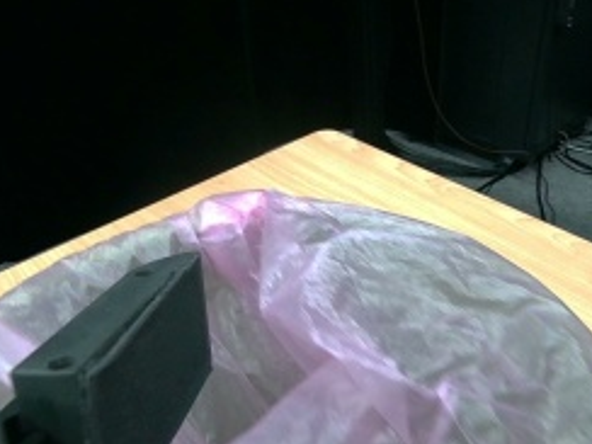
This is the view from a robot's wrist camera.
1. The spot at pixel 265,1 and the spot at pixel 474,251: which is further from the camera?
The spot at pixel 265,1.
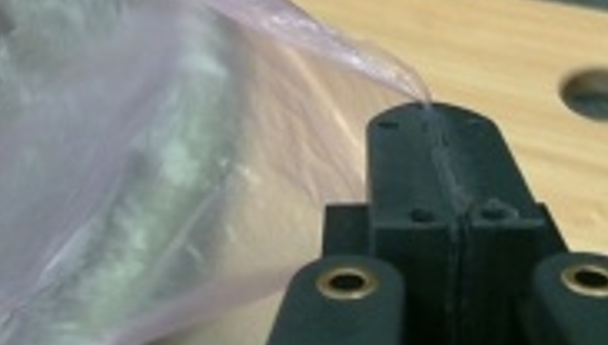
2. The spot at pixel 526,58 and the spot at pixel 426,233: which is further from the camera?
The spot at pixel 526,58.
